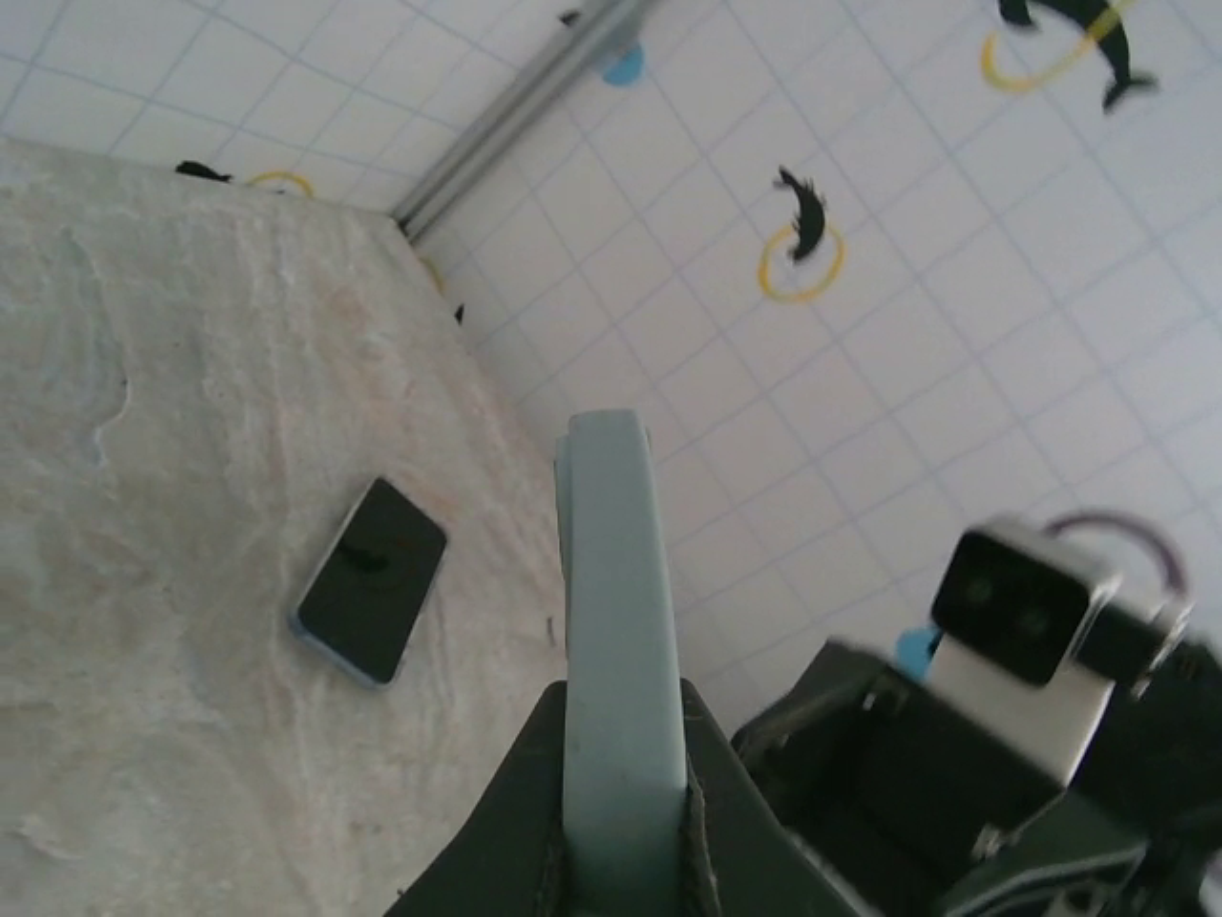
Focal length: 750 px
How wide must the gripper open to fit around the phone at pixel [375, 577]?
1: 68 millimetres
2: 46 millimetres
1

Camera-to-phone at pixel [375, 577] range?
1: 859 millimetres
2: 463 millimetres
2

